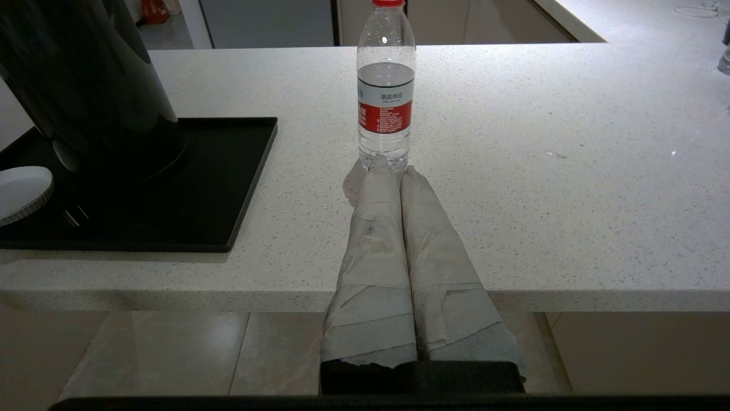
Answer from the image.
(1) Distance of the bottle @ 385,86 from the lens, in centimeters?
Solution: Maybe 38.8 cm.
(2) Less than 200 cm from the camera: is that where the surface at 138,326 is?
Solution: Yes.
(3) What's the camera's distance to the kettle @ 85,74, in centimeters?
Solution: I'd estimate 35.4 cm.
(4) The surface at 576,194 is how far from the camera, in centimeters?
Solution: About 43.5 cm.
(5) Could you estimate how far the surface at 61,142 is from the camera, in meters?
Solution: It's roughly 0.389 m from the lens.
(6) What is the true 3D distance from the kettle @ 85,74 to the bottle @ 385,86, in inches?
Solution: Somewhere around 11.7 in.
